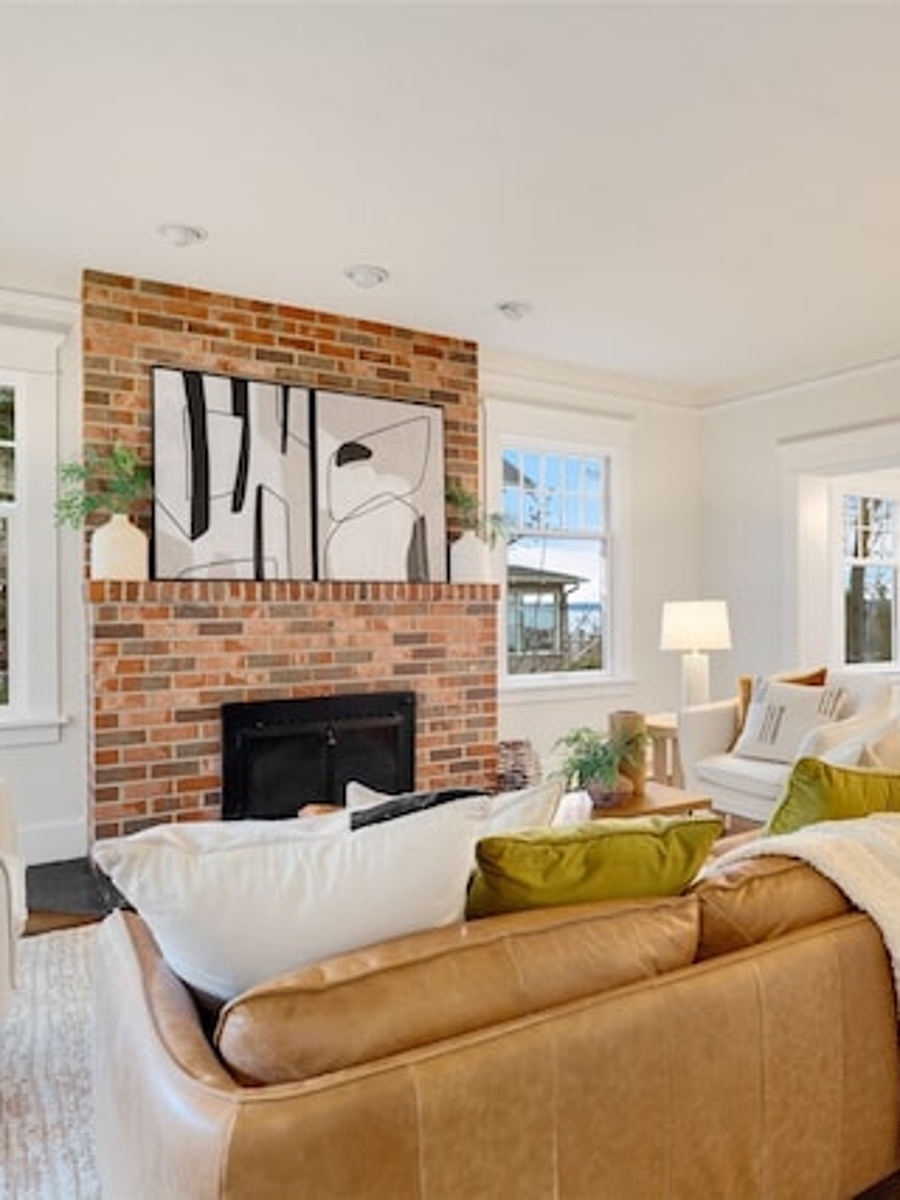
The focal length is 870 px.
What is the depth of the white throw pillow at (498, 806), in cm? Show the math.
Edge pixels: (347, 810), (560, 805)
Actual size ≈ 37.1 cm
Size in pixels = √((560 - 347)² + (810 - 805)²) = 213 px
Depth = focal length · actual size / size in pixels = 870 · 37.1 / 213 = 151.5 cm
